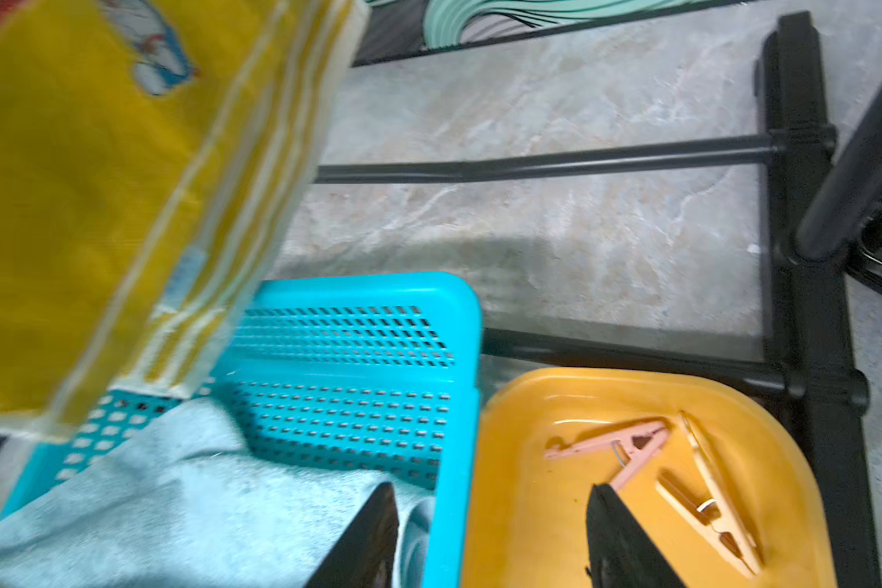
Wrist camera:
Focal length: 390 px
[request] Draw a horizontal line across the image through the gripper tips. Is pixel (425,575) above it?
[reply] No.
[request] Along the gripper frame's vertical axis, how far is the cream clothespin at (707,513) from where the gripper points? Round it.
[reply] 0.12 m down.
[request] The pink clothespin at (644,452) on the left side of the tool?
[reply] No.
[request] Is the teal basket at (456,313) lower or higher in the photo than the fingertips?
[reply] Higher.
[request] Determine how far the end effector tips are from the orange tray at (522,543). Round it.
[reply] Approximately 0.19 m.
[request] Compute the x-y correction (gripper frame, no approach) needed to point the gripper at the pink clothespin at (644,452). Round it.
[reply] 0.10 m right and 0.11 m down.
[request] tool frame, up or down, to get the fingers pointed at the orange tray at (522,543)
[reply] Down.
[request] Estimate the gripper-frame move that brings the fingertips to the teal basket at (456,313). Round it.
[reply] 0.02 m left, 0.03 m down and 0.13 m forward.
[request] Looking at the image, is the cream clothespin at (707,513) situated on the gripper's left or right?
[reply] Right.
